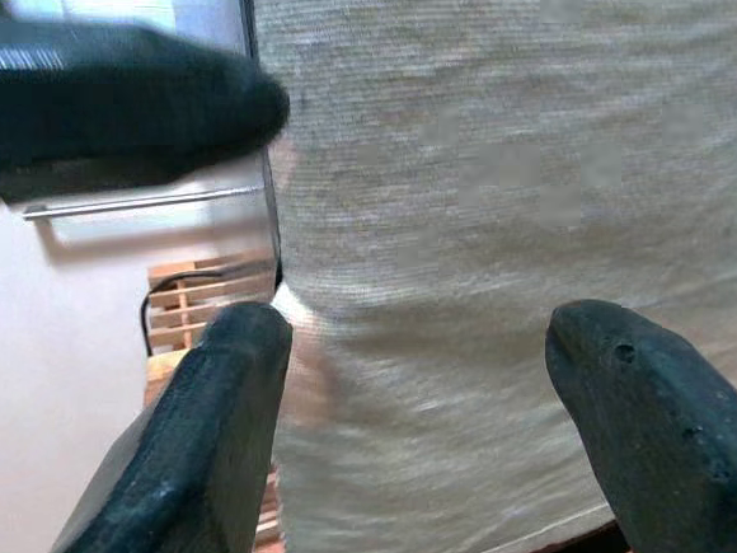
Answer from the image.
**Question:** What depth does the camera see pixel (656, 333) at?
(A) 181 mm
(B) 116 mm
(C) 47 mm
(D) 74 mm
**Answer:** D

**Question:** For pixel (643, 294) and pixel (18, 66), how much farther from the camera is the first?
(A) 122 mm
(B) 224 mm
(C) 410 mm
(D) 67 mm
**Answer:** A

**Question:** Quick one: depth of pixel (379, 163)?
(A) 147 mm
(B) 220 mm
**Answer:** A

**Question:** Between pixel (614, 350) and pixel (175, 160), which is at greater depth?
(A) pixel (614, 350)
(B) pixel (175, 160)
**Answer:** B

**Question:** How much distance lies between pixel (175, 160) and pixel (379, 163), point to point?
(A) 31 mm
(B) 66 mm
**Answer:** B

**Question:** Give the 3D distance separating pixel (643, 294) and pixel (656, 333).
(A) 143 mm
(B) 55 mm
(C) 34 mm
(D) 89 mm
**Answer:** A

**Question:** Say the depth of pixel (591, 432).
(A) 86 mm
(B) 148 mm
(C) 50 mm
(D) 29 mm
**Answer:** A

